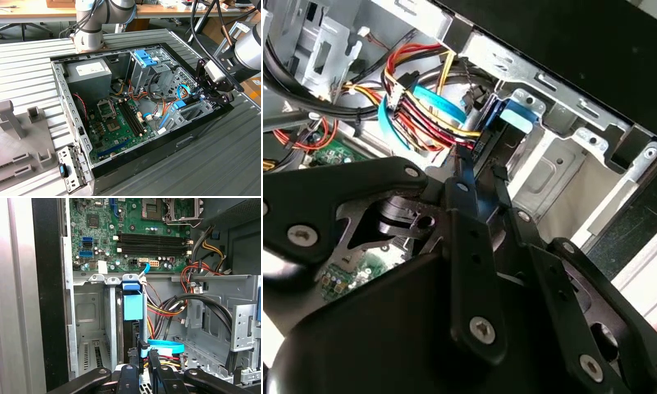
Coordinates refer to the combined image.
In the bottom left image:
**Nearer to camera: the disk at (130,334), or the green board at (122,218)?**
The disk.

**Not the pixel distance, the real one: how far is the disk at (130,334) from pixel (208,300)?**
Around 16 cm.

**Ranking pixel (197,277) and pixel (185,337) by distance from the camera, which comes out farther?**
Pixel (185,337).

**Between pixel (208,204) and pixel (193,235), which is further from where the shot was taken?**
Pixel (193,235).

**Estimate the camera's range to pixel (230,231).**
Around 36 cm.

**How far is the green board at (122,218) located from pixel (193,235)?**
Around 16 cm.

